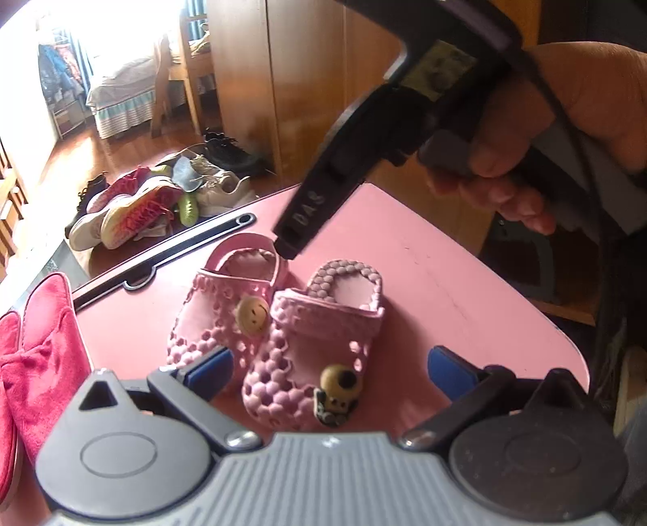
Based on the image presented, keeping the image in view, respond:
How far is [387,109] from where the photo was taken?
86 mm

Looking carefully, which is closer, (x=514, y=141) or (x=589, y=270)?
(x=514, y=141)

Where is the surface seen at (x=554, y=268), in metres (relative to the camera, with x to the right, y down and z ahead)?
(0.265, -0.012, 0.284)

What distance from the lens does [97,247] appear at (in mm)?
735

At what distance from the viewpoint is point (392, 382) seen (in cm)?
19.7

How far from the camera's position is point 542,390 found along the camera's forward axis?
0.230ft

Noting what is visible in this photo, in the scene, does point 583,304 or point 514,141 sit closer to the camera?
point 514,141

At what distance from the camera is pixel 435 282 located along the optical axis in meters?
0.26

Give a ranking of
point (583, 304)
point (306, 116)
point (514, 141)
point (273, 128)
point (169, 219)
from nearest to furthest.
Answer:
point (514, 141) → point (583, 304) → point (306, 116) → point (273, 128) → point (169, 219)

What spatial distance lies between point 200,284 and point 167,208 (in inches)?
27.15

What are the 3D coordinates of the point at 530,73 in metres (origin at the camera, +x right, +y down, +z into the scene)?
(0.059, -0.061, 0.058)

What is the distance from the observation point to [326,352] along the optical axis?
6.67 inches

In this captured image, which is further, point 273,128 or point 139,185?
point 139,185

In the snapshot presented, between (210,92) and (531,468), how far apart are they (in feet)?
5.33

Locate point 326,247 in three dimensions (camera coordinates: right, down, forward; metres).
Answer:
(-0.004, -0.030, 0.292)

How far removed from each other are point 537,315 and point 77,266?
630mm

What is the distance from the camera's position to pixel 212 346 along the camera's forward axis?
0.585ft

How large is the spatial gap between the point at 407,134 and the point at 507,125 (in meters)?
0.04

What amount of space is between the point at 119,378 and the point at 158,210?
67.6 cm

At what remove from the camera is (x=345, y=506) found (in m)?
0.04

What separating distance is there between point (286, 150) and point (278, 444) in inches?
26.04

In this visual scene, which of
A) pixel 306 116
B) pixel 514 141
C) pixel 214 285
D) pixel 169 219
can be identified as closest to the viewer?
pixel 514 141

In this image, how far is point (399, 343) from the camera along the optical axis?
0.22 meters
